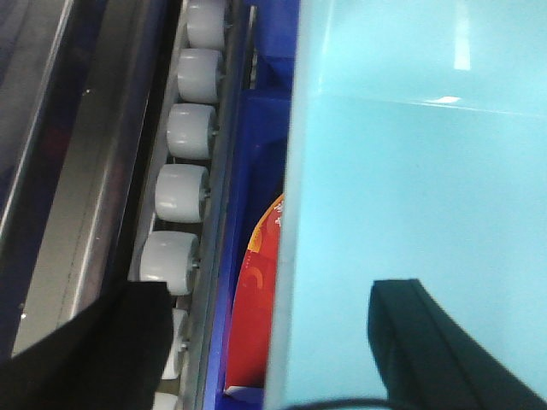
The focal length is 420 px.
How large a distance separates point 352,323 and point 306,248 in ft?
0.15

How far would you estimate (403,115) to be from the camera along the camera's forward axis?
0.761 ft

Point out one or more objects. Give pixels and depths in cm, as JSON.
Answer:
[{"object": "white rollers", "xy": [184, 192], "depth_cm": 23.3}]

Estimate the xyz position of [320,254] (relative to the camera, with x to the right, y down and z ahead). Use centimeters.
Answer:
(3.3, 3.9, 23.6)

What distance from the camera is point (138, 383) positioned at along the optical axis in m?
0.09

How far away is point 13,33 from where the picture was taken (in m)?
0.25

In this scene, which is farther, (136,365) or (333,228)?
(333,228)

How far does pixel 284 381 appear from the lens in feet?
0.50

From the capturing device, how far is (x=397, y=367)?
88 mm

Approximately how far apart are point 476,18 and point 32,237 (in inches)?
9.76

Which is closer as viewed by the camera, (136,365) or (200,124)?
(136,365)

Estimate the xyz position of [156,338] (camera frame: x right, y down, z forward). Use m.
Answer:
(-0.026, 0.038, 0.106)

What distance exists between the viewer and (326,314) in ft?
0.77

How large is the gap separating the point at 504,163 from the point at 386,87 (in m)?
0.07

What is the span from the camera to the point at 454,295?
21.1 centimetres

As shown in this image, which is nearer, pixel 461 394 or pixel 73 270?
pixel 461 394

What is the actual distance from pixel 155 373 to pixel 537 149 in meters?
0.22

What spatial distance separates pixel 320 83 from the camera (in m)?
0.25
